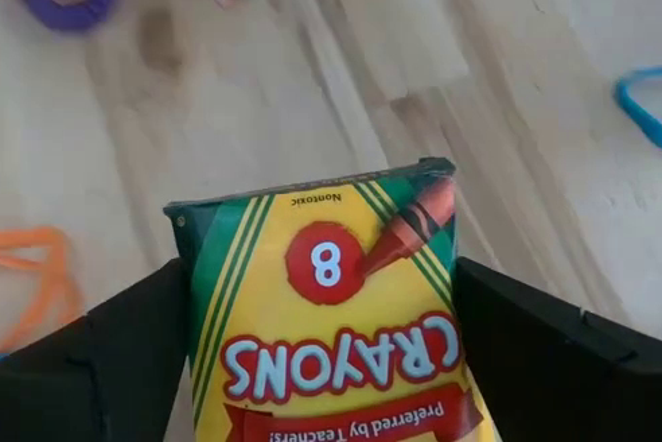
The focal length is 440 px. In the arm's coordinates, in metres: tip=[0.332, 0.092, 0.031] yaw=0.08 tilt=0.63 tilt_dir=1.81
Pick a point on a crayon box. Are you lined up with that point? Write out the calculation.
Crayon box: at (333, 294)
Where the gripper would land if lowered vertically: (329, 271)
Error right in the picture ≈ 0.001 m
Error up in the picture ≈ -0.007 m
Picture right, in the arm's axes = (cos(yaw), sin(yaw)) = (cos(0.08), sin(0.08)) = (0.997, 0.080)
Picture up, in the arm's axes = (-sin(yaw), cos(yaw)) = (-0.080, 0.997)
Move = error right × picture right + error up × picture up = 0.001 × (0.997, 0.080) + (-0.007) × (-0.080, 0.997) = (0.002, -0.007) m
Goal = tip + move = (0.332, 0.092) + (0.002, -0.007) = (0.334, 0.085) m
Length of the move = √(0.002² + (-0.007)²) = 0.007 m
Lined up (within 0.02 m)? 0.007 < 0.02, so yes
